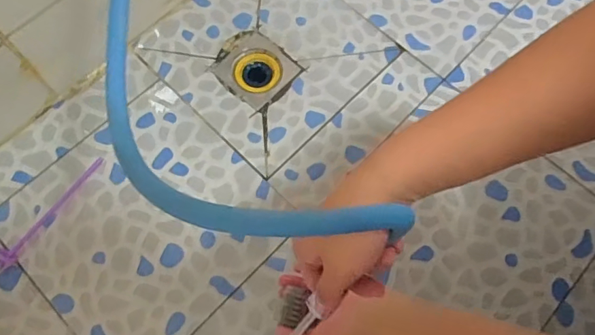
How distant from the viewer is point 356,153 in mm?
686

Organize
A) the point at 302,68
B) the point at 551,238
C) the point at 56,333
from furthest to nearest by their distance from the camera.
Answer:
the point at 302,68, the point at 551,238, the point at 56,333

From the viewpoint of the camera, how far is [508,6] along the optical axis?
0.769m

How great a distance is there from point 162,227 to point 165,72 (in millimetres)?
236

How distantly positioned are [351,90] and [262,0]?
0.208 m

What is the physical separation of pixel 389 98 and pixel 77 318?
20.12 inches

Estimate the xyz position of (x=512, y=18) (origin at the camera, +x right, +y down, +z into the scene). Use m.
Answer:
(0.335, -0.233, 0.759)

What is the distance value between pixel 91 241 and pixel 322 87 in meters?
0.385

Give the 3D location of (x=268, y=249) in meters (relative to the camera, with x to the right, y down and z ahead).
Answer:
(-0.037, 0.105, 0.628)

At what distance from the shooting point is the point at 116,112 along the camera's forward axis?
0.331 meters

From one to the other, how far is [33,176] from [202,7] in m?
0.350

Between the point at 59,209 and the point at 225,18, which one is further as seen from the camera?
the point at 225,18

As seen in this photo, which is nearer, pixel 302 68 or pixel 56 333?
pixel 56 333

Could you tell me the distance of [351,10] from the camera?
2.502ft

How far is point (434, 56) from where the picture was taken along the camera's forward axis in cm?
73.7

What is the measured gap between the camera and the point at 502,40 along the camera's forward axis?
29.38 inches

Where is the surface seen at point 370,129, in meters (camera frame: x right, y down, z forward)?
(0.103, -0.055, 0.693)

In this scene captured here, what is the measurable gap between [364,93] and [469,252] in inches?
10.34

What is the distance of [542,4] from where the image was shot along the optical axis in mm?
773

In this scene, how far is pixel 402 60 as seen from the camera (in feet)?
2.413

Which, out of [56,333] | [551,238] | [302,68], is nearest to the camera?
[56,333]

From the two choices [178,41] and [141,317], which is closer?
[141,317]

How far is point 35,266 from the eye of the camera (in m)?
0.609
